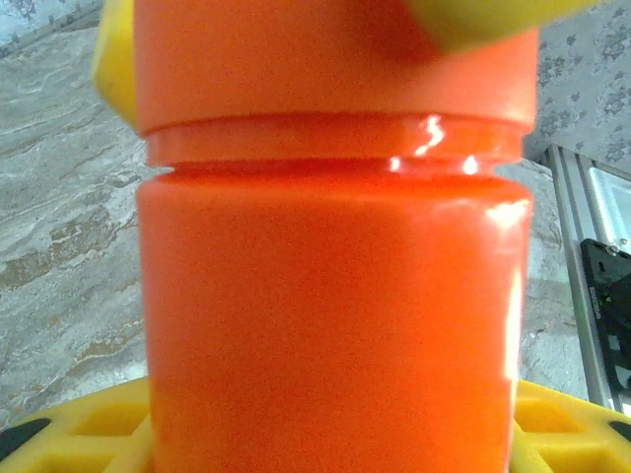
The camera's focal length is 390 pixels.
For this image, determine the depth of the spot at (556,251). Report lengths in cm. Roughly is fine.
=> 47 cm.
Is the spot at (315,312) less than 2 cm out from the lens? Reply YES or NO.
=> NO.
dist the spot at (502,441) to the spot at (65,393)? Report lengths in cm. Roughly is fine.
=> 29 cm.
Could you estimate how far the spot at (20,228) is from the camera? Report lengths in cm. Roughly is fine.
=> 32 cm.
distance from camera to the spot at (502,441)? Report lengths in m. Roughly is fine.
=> 0.05 m.
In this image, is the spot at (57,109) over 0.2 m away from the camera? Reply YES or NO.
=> YES.
